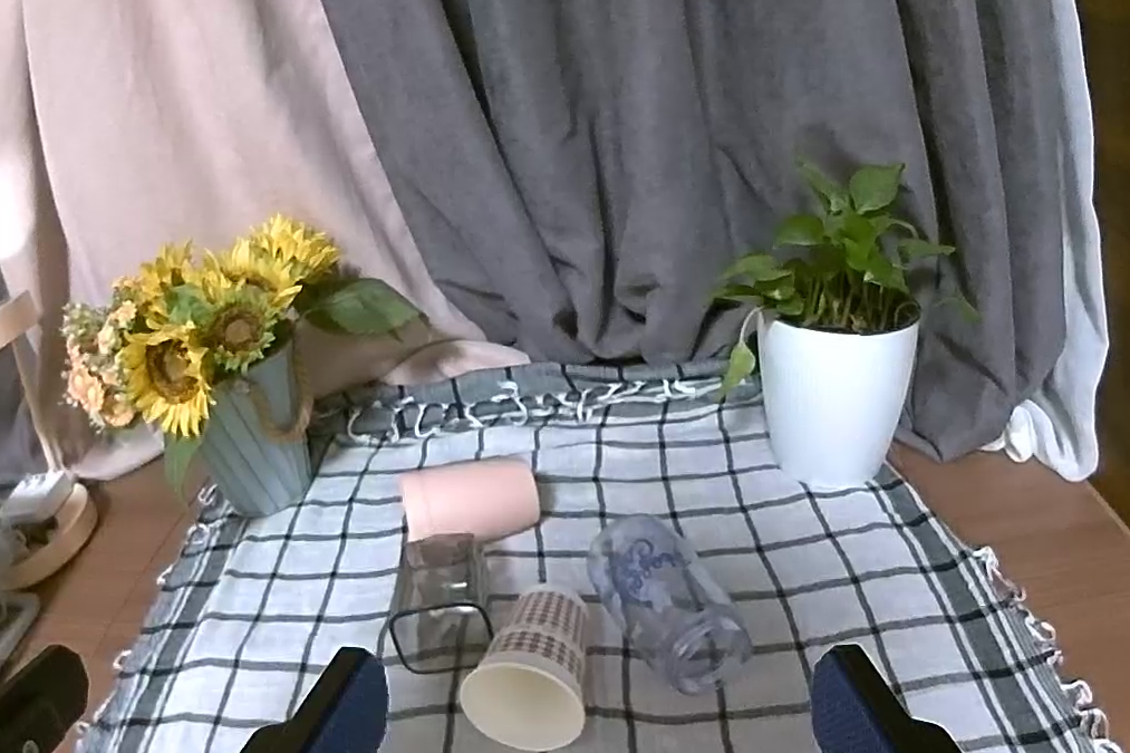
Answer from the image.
Measured across, the patterned paper cup at [522, 696] comes to 6.2 cm.
Along the camera's viewing axis, the potted plant at [832, 293] is 53.5 cm out.
The length of the patterned paper cup at [522, 696] is about 9.9 cm.
